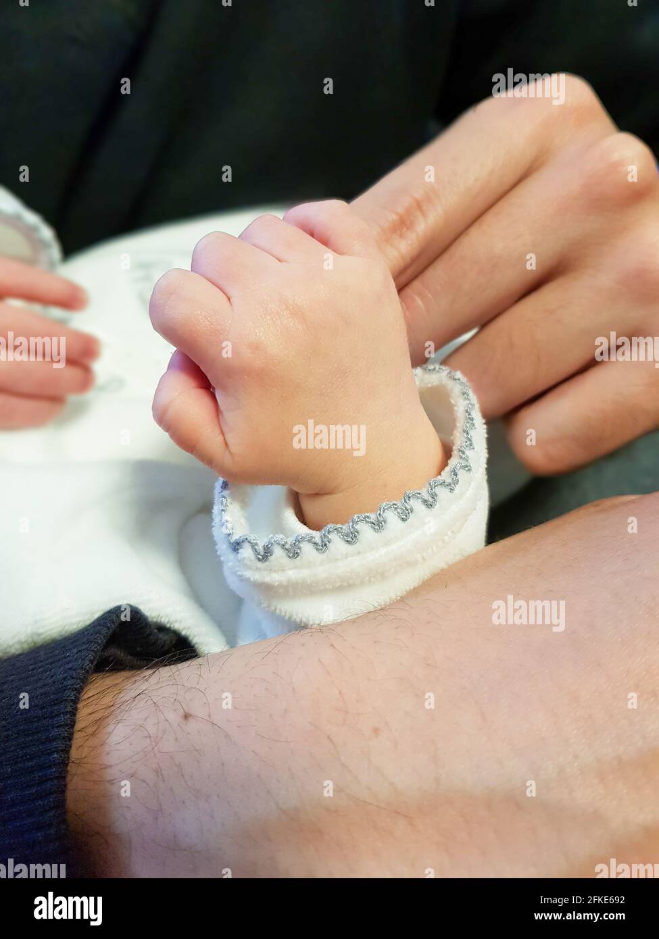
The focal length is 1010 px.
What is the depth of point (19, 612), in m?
0.213
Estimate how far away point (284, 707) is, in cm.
18.1
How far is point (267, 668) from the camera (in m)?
0.186
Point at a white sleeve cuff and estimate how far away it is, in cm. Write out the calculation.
Pixel: (365, 538)
Edge pixels: (238, 592), (484, 461)
Apparent size = √((484 - 238)² + (592 - 461)²) = 279 px
Physical size ≈ 5.6 cm
Depth = focal length × physical size / apparent size = 1010 × 5.6 / 279 = 20.3 cm
